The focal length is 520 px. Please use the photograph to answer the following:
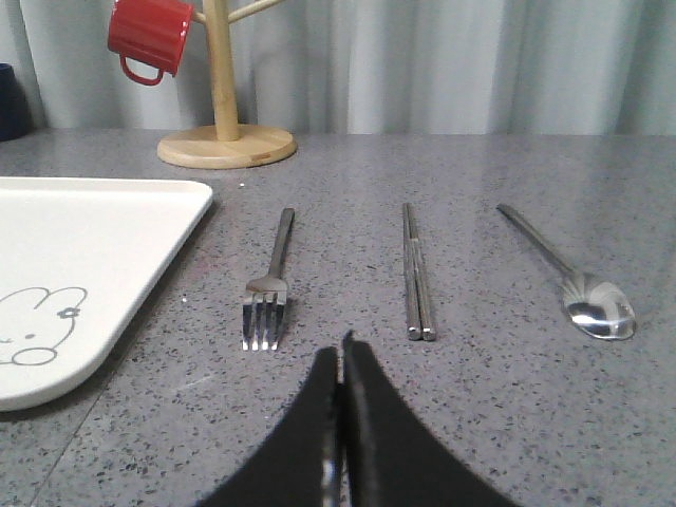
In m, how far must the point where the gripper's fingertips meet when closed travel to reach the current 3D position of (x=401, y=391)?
0.128

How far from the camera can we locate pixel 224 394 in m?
0.234

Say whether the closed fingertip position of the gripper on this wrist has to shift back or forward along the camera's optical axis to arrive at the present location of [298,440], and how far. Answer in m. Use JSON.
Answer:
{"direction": "back", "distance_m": 0.040}

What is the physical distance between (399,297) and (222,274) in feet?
0.373

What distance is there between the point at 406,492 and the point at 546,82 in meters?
0.651

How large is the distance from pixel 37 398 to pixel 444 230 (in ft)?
0.917

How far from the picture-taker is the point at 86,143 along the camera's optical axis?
0.602 meters

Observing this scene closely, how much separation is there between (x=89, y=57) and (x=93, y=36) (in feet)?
0.087

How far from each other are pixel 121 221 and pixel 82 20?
36.1 centimetres

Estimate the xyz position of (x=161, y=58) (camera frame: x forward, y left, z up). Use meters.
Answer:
(0.501, 0.166, 0.175)

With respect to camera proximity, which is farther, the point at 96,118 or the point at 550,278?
the point at 96,118

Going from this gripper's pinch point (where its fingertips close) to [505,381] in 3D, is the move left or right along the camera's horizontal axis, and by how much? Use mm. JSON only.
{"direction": "right", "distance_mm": 76}

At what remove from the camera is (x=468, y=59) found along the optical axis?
2.008 feet

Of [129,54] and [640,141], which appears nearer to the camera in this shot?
[129,54]

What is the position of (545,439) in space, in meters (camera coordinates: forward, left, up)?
(0.211, -0.085, -0.080)

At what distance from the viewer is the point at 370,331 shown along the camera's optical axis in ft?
0.911

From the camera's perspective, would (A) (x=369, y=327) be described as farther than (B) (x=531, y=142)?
No

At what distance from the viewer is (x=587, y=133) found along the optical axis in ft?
2.116

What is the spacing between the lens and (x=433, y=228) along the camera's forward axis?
0.396 metres

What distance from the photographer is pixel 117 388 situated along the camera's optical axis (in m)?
0.238

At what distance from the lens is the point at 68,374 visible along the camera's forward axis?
0.223 m

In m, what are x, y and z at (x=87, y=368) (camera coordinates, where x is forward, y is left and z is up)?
(0.231, 0.109, -0.056)

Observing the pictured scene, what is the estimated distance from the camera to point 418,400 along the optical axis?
0.231 m

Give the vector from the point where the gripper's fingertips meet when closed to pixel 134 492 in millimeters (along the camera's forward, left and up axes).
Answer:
(72, 75, -59)

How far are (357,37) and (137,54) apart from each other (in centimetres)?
24.3

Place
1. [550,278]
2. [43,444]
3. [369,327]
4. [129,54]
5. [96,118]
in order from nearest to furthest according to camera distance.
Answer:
[43,444], [369,327], [550,278], [129,54], [96,118]

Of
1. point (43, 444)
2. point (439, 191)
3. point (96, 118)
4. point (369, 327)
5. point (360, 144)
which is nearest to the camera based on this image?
point (43, 444)
